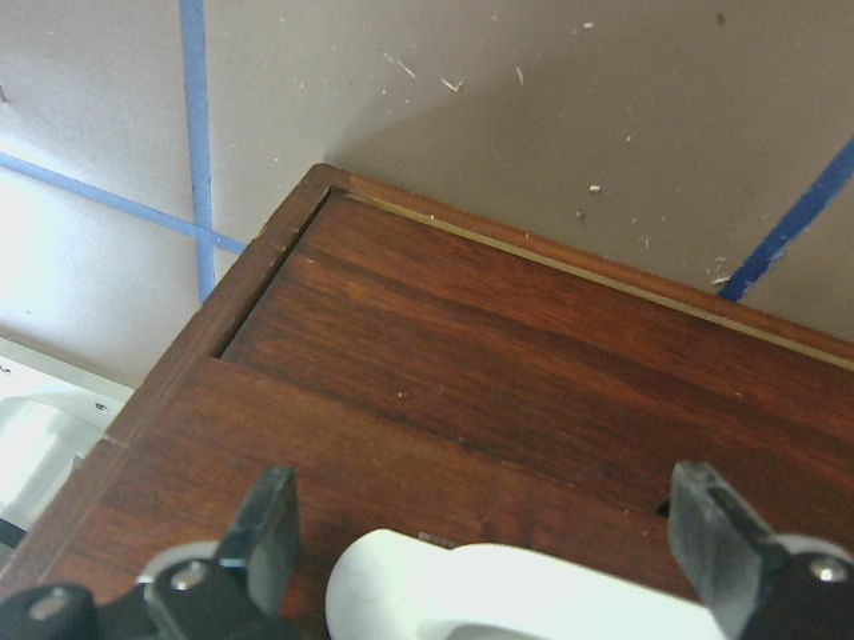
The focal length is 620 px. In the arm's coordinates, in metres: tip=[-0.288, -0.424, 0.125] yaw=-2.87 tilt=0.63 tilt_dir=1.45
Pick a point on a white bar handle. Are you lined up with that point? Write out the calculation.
White bar handle: pixel (507, 594)
Where the gripper would land if lowered vertically: (557, 193)
Offset right in the image ≈ 0.012 m (measured parallel to the ground, though from here the point appears left of the landing spot)
Offset up in the image ≈ -0.032 m
Image right, in the arm's axes = (cos(yaw), sin(yaw)) = (cos(-2.87), sin(-2.87)) = (-0.963, -0.268)
Image up, in the arm's axes = (-sin(yaw), cos(yaw)) = (0.268, -0.963)
Move = offset right * image right + offset up * image up = 0.012 * (-0.963, -0.268) + (-0.032) * (0.268, -0.963) = (-0.020, 0.028) m
Target = tip + move = (-0.288, -0.424) + (-0.020, 0.028) = (-0.308, -0.396) m
Distance to move = sqrt((-0.020)^2 + 0.028^2) = 0.034 m
Lined up (within 0.02 m)? 0.034 >= 0.02, so no
